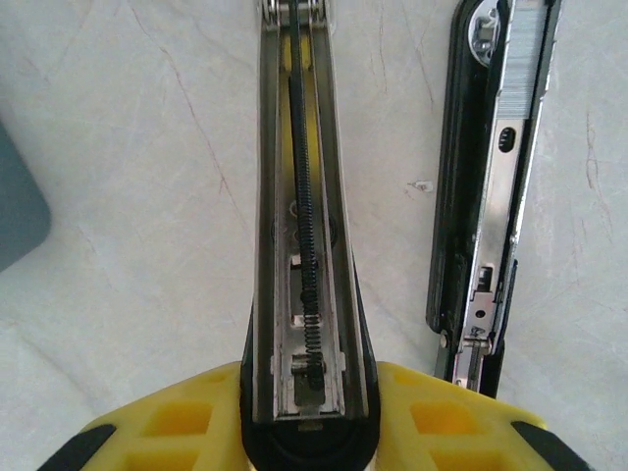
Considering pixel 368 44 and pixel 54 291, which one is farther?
pixel 54 291

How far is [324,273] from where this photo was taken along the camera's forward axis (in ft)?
0.269

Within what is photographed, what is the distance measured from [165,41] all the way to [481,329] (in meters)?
0.184

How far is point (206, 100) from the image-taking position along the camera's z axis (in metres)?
0.172

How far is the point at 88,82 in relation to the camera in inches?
6.87

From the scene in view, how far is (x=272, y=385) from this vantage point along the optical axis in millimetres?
74

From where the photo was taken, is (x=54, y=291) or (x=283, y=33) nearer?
(x=283, y=33)

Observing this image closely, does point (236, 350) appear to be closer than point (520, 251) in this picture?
No

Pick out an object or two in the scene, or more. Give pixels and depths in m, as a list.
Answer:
- exposed magazine channel (305,197): 0.085 m

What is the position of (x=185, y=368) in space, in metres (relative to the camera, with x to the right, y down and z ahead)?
(-0.068, 0.073, 0.214)

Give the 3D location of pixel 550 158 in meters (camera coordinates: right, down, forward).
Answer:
(0.105, -0.034, 0.166)

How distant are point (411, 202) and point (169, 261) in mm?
123

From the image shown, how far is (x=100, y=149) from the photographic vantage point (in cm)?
18.3

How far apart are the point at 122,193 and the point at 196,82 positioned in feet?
0.215

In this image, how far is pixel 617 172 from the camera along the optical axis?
16.5cm

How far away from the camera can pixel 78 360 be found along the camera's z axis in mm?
219

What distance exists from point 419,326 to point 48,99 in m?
0.209

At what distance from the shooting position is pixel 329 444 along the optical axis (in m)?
0.072
